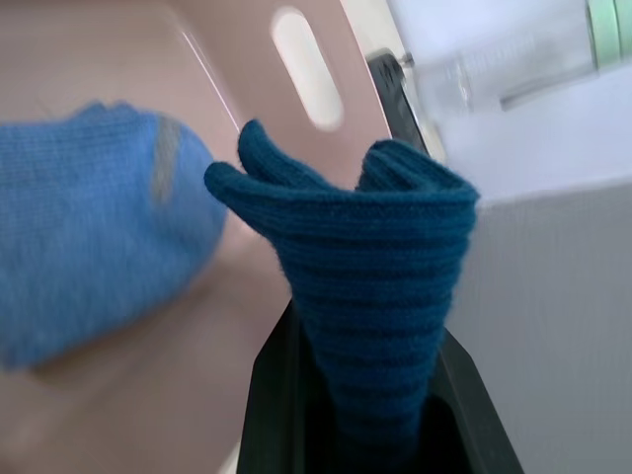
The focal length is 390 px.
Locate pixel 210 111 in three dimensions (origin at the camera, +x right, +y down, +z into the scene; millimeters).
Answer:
(-61, -76, 230)

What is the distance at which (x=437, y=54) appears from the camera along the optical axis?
0.52 m

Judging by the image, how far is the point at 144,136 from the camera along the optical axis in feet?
0.48

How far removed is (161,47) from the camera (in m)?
0.20

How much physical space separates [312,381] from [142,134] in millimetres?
124

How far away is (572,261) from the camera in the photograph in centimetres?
45.6

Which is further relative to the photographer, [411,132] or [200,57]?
[411,132]

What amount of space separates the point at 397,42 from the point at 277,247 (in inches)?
21.18

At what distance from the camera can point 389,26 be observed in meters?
0.50

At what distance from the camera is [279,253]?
6.0 cm

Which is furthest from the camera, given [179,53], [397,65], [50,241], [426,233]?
[397,65]

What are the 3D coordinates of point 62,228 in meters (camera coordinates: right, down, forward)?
(-0.080, -0.003, 0.122)

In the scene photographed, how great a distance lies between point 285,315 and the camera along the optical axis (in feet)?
0.24

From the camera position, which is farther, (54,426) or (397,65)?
(397,65)

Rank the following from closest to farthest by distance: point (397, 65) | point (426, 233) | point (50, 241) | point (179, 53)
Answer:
1. point (426, 233)
2. point (50, 241)
3. point (179, 53)
4. point (397, 65)

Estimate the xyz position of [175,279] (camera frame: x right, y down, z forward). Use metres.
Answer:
(-0.054, 0.016, 0.150)

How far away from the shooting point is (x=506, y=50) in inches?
18.78

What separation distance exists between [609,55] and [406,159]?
1.428 ft

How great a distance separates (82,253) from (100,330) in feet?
0.10

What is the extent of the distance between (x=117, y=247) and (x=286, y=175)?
0.302 ft

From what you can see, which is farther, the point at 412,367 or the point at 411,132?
the point at 411,132

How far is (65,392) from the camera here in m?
0.14

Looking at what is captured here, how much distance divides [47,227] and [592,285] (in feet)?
1.61
